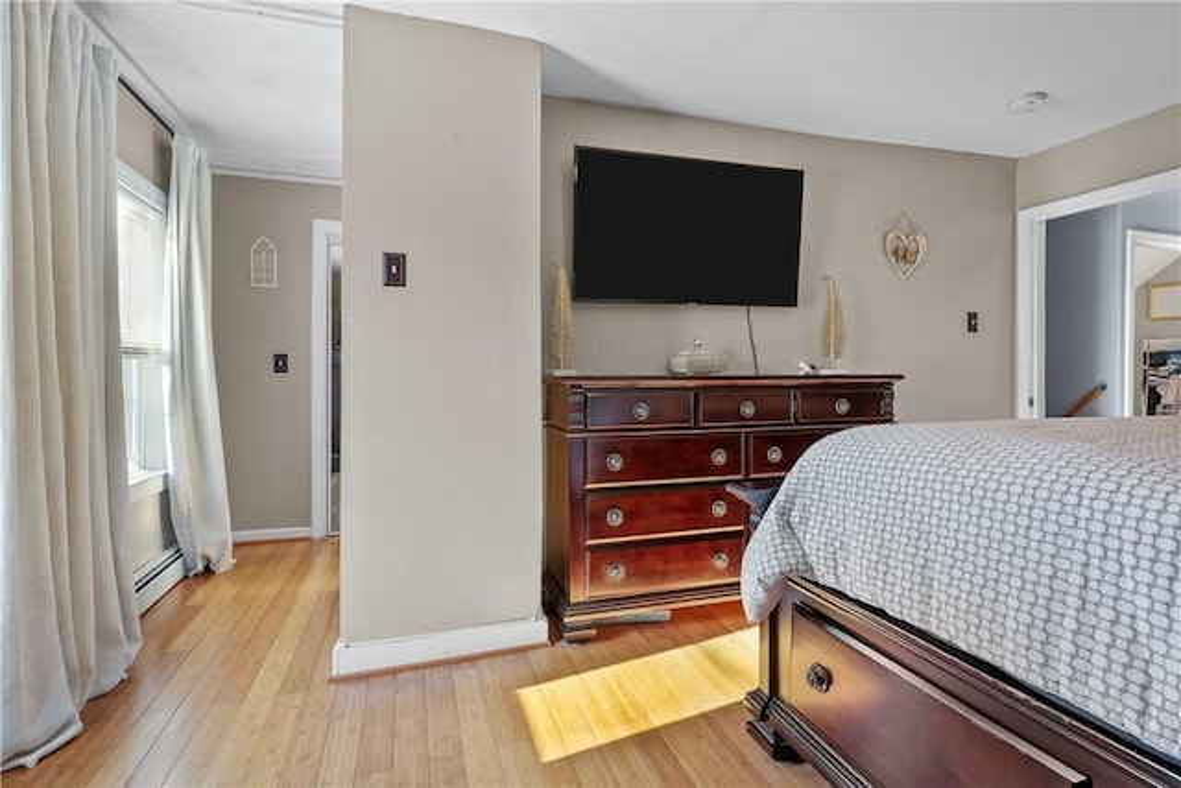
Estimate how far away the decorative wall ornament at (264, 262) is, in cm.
362.3
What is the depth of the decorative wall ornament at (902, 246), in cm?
327.3
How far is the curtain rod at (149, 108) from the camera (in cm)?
271.0
